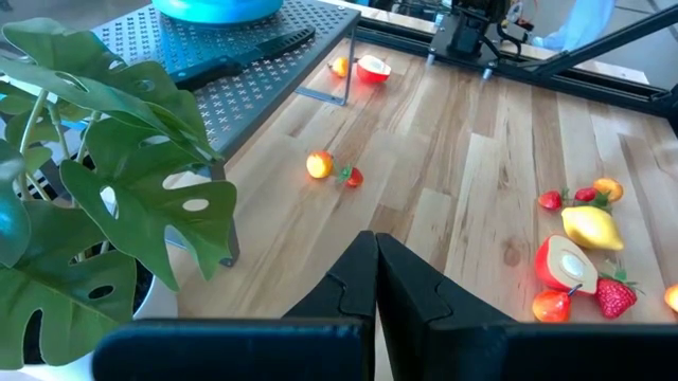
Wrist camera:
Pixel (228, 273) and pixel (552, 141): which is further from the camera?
pixel (552, 141)
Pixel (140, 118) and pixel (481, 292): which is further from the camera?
pixel (481, 292)
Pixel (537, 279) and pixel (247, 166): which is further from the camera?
pixel (247, 166)
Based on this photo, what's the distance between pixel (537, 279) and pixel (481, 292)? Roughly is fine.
It comes to 7 centimetres.
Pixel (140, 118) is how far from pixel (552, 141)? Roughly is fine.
Approximately 55 centimetres.
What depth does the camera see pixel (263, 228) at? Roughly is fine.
It's about 36 centimetres away.
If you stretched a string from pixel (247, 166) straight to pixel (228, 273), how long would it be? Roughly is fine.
Somewhere around 15 centimetres.
